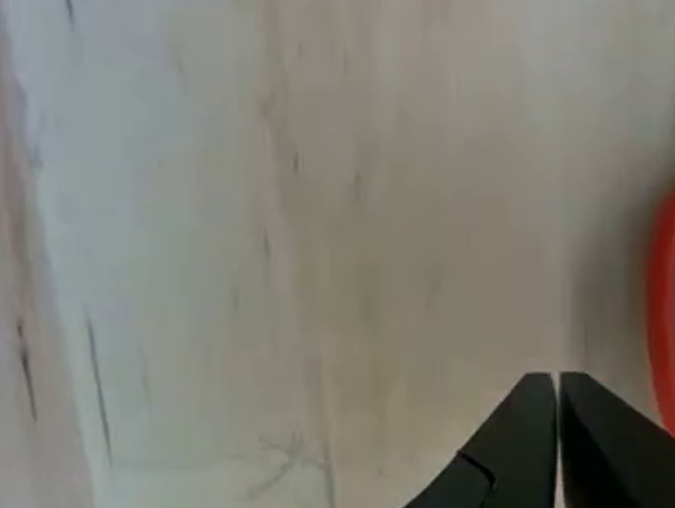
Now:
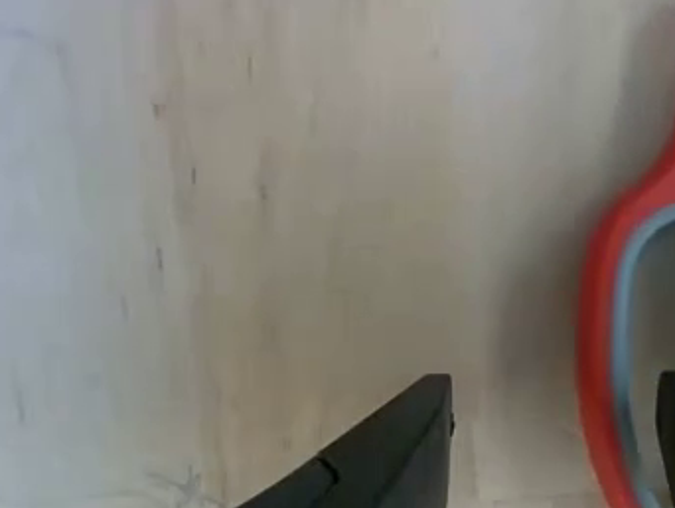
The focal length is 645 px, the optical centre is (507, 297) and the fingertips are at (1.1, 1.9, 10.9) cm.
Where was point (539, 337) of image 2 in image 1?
[613, 308]
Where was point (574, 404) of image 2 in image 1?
[647, 373]
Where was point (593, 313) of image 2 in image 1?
[665, 284]
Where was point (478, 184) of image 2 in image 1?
[553, 171]
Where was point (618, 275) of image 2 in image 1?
out of view
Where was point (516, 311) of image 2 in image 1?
[591, 286]
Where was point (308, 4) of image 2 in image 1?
[398, 8]
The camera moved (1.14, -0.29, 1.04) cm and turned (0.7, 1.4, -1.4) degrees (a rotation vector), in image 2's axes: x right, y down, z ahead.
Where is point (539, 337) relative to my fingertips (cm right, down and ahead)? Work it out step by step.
In image 1: (613, 308)
Lens distortion: small
Without the rotation = (613, 308) rotated by (-0.7, -1.4, 1.4) degrees = (597, 318)
Disparity in x = 597 − 539 = 58 px
Pixels from centre = 597 − 507 = 90 px
Depth = (focal length × move right − pixels from centre × move ahead) ÷ disparity = (645 × 1.14 − 90 × 1.04) ÷ 58 = (735.3 − 93.6) ÷ 58 = 641.7 ÷ 58 = 11.1 cm
Right of the camera = (x − centre x) × depth ÷ focal length = (539 − 507) × 11.1 ÷ 645 = 0.6 cm
Down from the camera = (y − centre y) × depth ÷ focal length = (337 − 297) × 11.1 ÷ 645 = 0.7 cm
Offset = (right, down, depth) − fingertips = (0.6, 0.7, 11.1) − (1.1, 1.9, 10.9) = (-0.5, -1.2, 0.2) cm
Between the fingers? maybe
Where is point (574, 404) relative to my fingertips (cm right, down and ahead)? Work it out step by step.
In image 1: (647, 373)
Lens distortion: small
Without the rotation = (647, 373) rotated by (-0.7, -1.4, 1.4) degrees = (629, 384)
Disparity in x = 629 − 574 = 55 px
Pixels from centre = 629 − 507 = 122 px
Depth = (focal length × move right − pixels from centre × move ahead) ÷ disparity = (645 × 1.14 − 122 × 1.04) ÷ 55 = (735.3 − 126.88) ÷ 55 = 608.42 ÷ 55 = 11.1 cm
Right of the camera = (x − centre x) × depth ÷ focal length = (574 − 507) × 11.1 ÷ 645 = 1.2 cm
Down from the camera = (y − centre y) × depth ÷ focal length = (404 − 297) × 11.1 ÷ 645 = 1.8 cm
Offset = (right, down, depth) − fingertips = (1.2, 1.8, 11.1) − (1.1, 1.9, 10.9) = (0.1, -0.1, 0.2) cm
Between the fingers? yes
